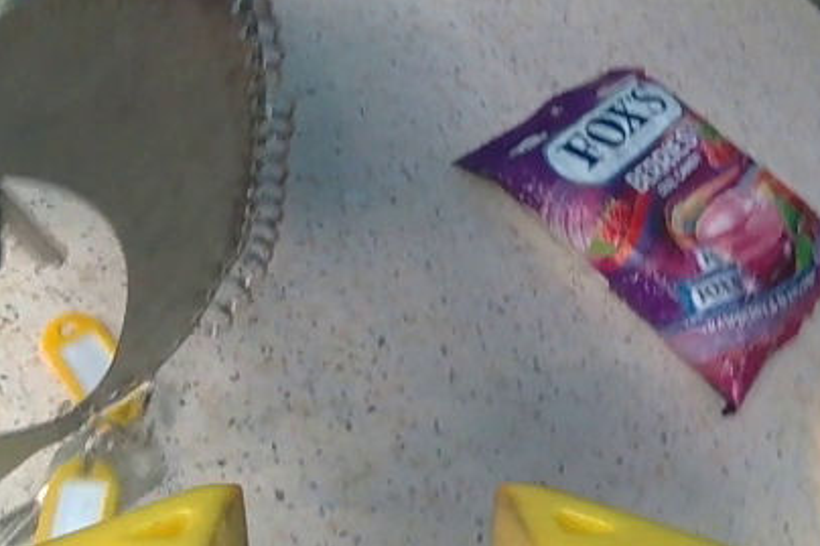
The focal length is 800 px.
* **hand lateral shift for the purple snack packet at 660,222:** 0.134 m to the right
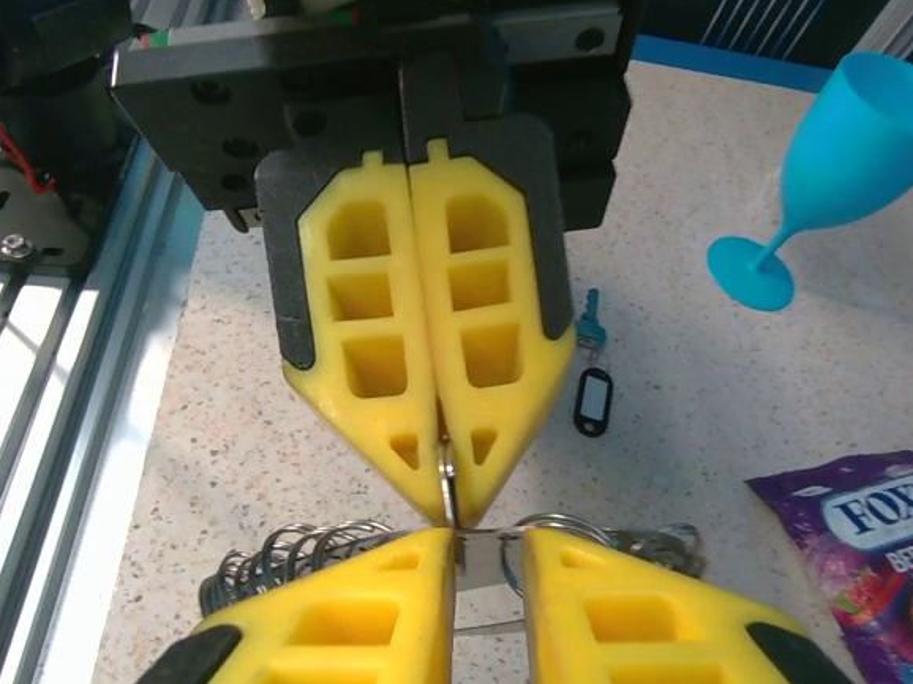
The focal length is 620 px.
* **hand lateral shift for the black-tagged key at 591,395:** 0.067 m to the right
